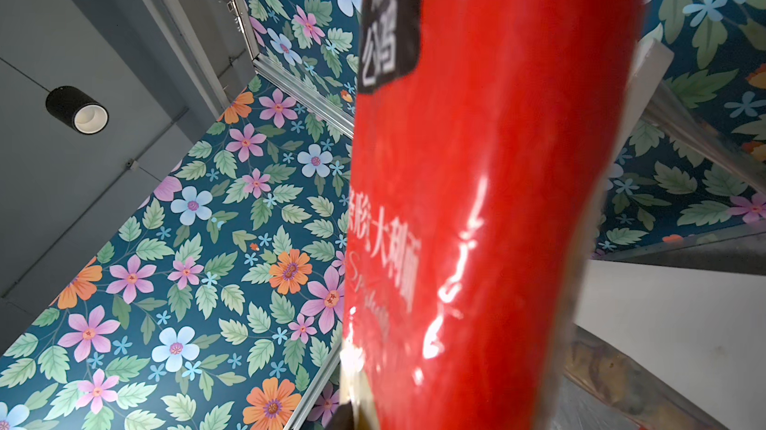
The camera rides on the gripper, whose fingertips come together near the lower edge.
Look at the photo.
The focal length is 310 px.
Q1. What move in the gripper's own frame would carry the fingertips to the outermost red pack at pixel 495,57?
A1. right by 1.4 cm, then up by 8.9 cm, then back by 0.7 cm

